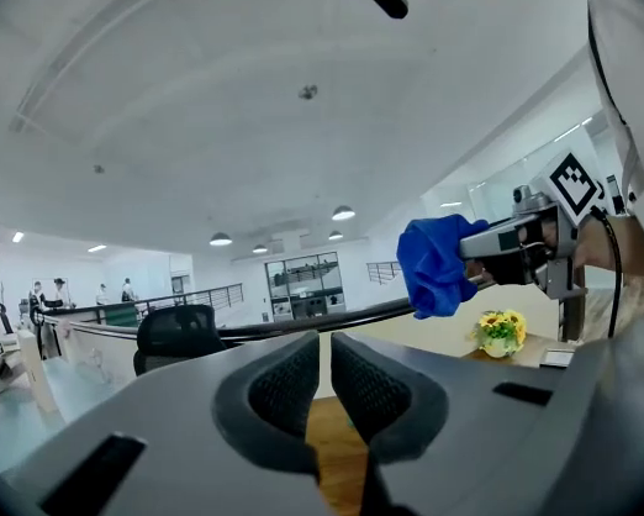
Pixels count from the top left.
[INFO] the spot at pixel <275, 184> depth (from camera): 3.8 m
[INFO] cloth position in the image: <433, 264>
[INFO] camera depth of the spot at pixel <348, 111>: 2.3 m
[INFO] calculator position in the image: not in this picture
